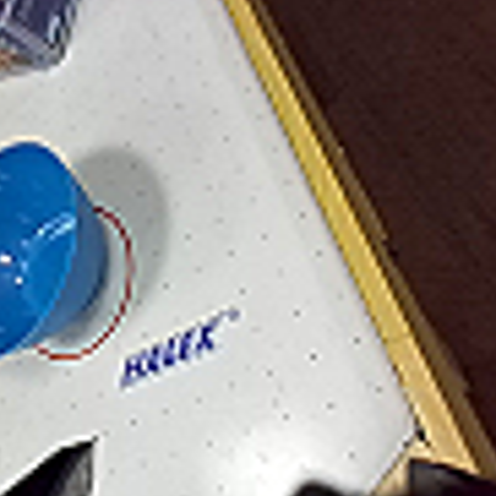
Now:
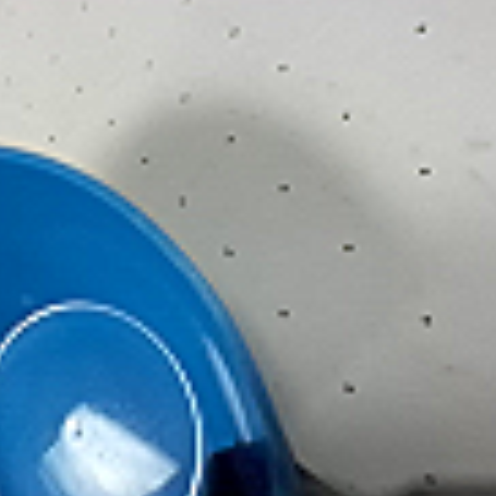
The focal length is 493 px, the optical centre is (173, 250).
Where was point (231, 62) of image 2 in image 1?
[173, 117]
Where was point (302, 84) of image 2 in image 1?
[190, 138]
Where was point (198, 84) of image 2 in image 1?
[158, 119]
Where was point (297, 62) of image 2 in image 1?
[192, 129]
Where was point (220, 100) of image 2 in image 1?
[163, 131]
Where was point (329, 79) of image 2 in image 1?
[198, 141]
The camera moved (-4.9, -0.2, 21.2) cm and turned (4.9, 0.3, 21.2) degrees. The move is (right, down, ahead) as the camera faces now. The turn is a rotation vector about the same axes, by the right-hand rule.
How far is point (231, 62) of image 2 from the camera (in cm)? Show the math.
Same point in image 1: (173, 117)
Lens distortion: small
Corrected for the turn = (173, 117) rotated by (-4.9, -0.3, -21.2) degrees = (131, 170)
Parallax in y = 170 - 62 = 108 px
Pixels from centre = 170 - 250 = -80 px
Depth = (focal length * move down - pixels from centre * move ahead) / parallax = (493 * (-0.2) - (-80) * 21.2) / 108 = (-98.6 - (-1696)) / 108 = 1597.4 / 108 = 14.8 cm
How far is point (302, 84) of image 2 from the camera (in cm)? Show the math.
Same point in image 1: (190, 138)
Lens distortion: small
Corrected for the turn = (190, 138) rotated by (-4.9, -0.3, -21.2) degrees = (154, 183)
Parallax in x = 154 - 302 = -148 px
Pixels from centre = 154 - 173 = -19 px
Depth = (focal length * move right - pixels from centre * move ahead) / parallax = (493 * (-4.9) - (-19) * 21.2) / (-148) = (-2415.7 - (-402.8)) / (-148) = -2012.9 / (-148) = 13.6 cm
